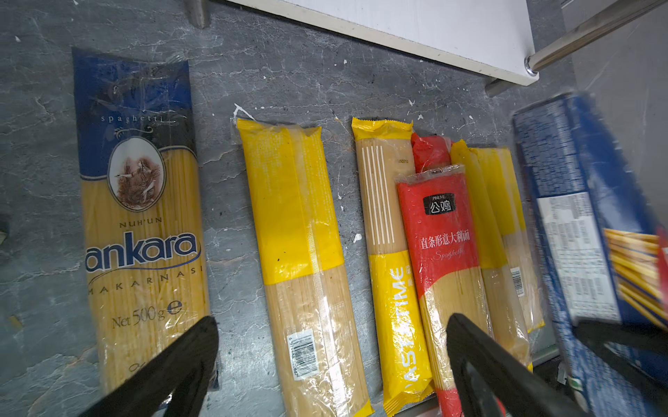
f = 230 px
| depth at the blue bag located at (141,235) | 180 millimetres |
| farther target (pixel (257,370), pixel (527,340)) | pixel (527,340) |
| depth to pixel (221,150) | 237 millimetres |
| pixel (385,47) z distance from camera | 341 millimetres |
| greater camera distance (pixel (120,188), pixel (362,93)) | pixel (362,93) |
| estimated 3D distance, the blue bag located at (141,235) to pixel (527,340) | 409 millimetres |
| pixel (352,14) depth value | 243 millimetres |
